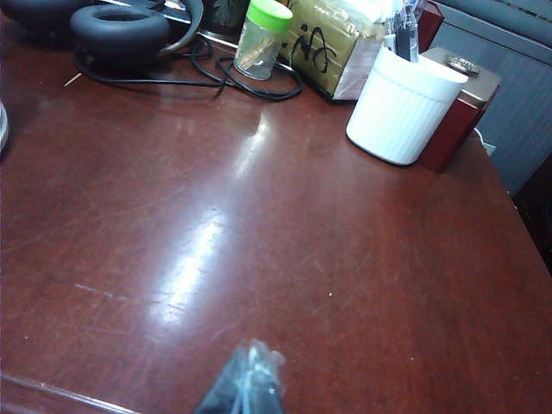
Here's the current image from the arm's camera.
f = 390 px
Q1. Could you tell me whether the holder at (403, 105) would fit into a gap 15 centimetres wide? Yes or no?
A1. Yes

